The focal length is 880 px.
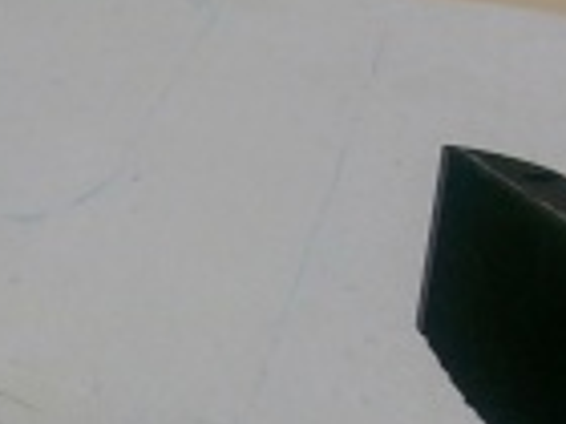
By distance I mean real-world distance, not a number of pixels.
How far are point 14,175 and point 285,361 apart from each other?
0.119 metres

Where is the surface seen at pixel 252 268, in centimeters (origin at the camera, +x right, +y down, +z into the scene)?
(-1.0, 1.7, 27.7)

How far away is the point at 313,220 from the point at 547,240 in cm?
20.2

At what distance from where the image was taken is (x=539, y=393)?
3.87 inches

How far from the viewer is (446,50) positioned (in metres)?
0.385

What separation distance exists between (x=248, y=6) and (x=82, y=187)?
14.5 centimetres

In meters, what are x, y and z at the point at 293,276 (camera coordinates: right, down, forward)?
(0.002, 0.020, 0.276)

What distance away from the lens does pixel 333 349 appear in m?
0.255

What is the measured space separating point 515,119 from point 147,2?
0.536 ft

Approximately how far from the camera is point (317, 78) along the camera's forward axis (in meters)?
0.361

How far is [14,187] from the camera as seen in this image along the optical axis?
294 millimetres

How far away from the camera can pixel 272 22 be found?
1.294 feet

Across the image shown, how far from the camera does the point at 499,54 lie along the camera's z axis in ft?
1.261

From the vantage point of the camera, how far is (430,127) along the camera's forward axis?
1.121ft

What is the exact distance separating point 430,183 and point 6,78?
0.167 metres

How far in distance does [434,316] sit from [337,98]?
240mm

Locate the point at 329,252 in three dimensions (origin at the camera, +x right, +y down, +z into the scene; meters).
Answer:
(0.013, 0.013, 0.286)

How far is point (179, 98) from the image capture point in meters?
0.344
